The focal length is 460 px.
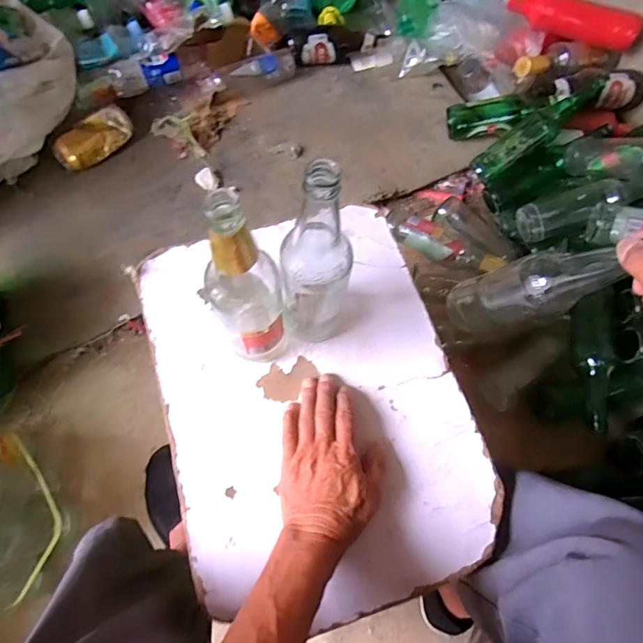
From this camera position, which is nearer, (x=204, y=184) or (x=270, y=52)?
(x=204, y=184)

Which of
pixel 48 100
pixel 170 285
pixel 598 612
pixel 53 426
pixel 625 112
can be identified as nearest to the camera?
pixel 598 612

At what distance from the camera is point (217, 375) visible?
0.532 meters

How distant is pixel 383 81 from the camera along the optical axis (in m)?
1.016

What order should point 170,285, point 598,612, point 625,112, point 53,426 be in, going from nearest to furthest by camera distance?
point 598,612 → point 170,285 → point 53,426 → point 625,112

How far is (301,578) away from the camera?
1.235 feet

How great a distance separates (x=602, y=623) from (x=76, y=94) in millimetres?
1114

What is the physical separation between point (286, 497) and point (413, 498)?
13.5 cm

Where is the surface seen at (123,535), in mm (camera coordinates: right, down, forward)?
(-212, 229, 490)

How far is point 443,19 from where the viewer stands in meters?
0.946

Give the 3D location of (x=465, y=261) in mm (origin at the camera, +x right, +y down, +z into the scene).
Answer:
(261, -109, 833)

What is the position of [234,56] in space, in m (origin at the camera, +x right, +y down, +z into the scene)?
(-0.182, -0.556, 0.965)

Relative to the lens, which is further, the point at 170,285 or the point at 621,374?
the point at 621,374

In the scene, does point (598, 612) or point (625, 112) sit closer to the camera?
point (598, 612)

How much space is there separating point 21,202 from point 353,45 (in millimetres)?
760

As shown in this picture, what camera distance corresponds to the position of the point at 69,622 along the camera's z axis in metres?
0.371

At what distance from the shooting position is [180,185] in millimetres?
918

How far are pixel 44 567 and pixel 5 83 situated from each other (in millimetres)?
766

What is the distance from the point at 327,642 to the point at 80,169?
0.935 meters

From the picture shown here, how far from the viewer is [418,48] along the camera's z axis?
99.3 centimetres

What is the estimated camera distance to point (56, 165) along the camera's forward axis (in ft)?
3.050

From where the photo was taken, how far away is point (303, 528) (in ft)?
1.394

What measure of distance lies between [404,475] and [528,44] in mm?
881
